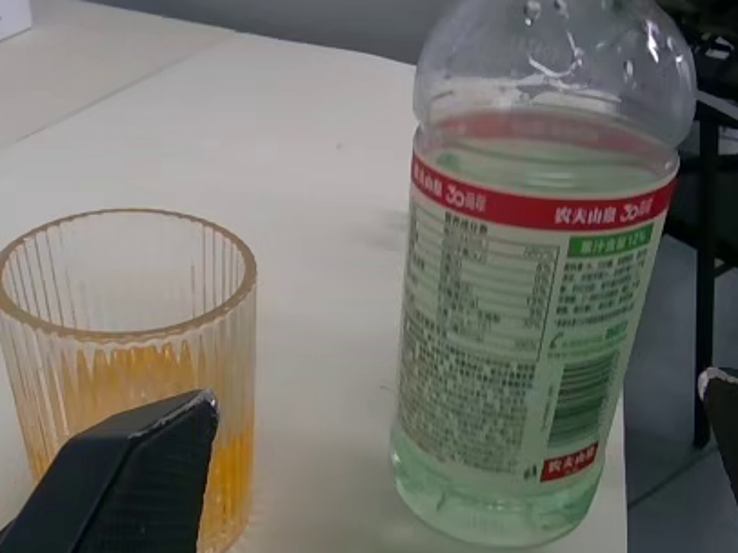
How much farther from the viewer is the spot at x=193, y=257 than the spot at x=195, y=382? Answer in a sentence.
The distance from the camera to the spot at x=193, y=257 exceeds that to the spot at x=195, y=382 by 4.2 cm.
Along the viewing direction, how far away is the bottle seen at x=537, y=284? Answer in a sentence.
The distance from the camera to the bottle seen at x=537, y=284 is 16.3 cm.
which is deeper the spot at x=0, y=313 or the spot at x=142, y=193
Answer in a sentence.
As for the spot at x=0, y=313 and the spot at x=142, y=193, the farther away is the spot at x=142, y=193.
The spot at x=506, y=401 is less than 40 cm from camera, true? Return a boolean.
true
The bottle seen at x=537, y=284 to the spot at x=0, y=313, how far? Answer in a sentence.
Between the bottle seen at x=537, y=284 and the spot at x=0, y=313, the distance is 12.7 cm.
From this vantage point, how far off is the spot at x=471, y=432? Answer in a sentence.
As far as I can tell, the spot at x=471, y=432 is 18.3 cm from the camera.
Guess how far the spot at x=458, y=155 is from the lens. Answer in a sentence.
The z-distance from the camera to the spot at x=458, y=155 is 16.2 cm.
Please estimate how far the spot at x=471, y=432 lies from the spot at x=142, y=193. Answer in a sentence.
The Euclidean distance from the spot at x=471, y=432 to the spot at x=142, y=193 measures 31.5 cm.
